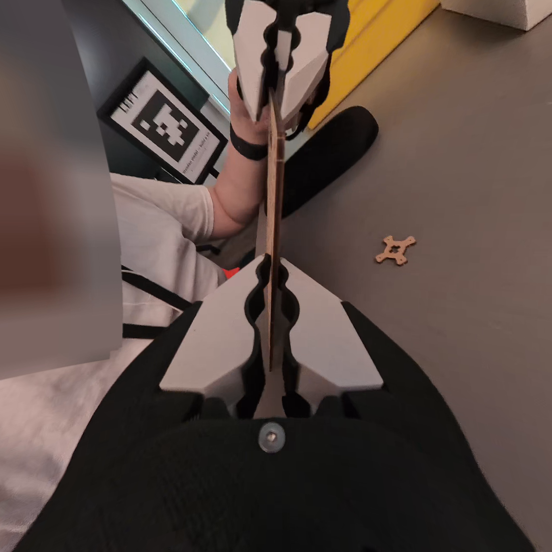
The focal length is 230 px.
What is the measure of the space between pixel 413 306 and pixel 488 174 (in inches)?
4.09

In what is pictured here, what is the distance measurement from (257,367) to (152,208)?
0.362 m

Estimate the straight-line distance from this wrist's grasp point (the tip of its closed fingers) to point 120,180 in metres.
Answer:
0.335

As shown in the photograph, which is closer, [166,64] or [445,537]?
[445,537]

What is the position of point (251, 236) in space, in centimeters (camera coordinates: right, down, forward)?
(-23.4, -38.0, 222.7)

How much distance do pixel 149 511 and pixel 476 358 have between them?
0.471ft

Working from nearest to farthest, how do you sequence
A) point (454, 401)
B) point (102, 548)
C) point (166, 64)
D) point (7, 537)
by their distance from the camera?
point (102, 548) → point (454, 401) → point (7, 537) → point (166, 64)

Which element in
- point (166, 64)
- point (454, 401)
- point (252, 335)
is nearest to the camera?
point (252, 335)

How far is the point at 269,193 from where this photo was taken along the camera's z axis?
0.534 ft

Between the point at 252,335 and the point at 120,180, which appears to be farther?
the point at 120,180

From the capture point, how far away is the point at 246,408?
20.3 cm

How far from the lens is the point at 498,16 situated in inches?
8.24

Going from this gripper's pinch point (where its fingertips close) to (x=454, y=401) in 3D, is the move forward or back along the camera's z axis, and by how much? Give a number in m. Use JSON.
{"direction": "back", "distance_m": 0.039}

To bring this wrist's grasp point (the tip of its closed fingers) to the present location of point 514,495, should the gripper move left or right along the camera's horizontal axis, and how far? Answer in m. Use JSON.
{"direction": "right", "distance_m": 0.093}

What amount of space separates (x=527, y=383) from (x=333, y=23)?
0.247 m

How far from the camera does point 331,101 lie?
0.389 metres

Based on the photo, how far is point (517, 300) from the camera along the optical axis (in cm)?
11.5

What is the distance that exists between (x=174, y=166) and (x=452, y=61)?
2.382 feet

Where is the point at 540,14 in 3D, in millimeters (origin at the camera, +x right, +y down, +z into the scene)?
(206, -204, 181)

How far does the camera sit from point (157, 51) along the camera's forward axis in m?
1.043

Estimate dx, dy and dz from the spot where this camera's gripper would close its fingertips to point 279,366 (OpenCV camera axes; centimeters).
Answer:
(0.5, 9.4, 5.3)

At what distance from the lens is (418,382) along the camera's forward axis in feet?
0.213

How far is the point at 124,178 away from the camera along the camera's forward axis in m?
0.359

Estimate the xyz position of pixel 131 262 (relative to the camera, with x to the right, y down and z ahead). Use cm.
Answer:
(-18.4, -1.8, 29.4)

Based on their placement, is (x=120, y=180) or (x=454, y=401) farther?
(x=120, y=180)

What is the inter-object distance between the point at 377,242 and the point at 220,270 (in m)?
0.289

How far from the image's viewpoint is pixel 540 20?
7.23 inches
